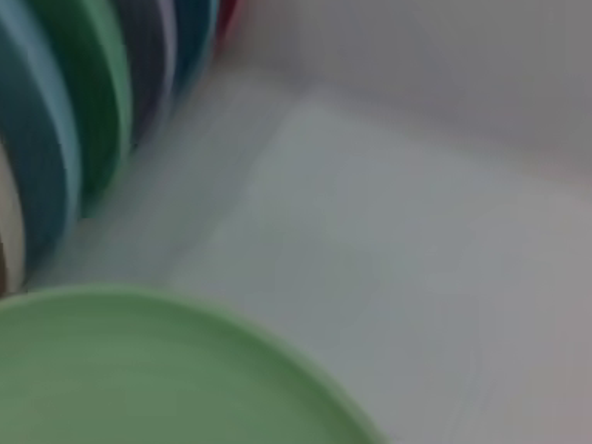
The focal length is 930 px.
Relative to the camera, the spot at (334,322) sits at a depth of 43.6 centimeters.
From the viewpoint of this photo, the spot at (218,153) is 51.2 centimeters away.
The depth of the spot at (447,56) is 44.4 centimeters.
Out of the spot at (82,203) and the spot at (147,277), closest to the camera is the spot at (82,203).
The segment joining the spot at (554,293) and the spot at (334,322) has a length of 10.1 centimeters.
The camera depth at the spot at (554,293) is 44.1 centimeters.
Measured from the camera, the spot at (433,237) is 46.6 centimeters away.
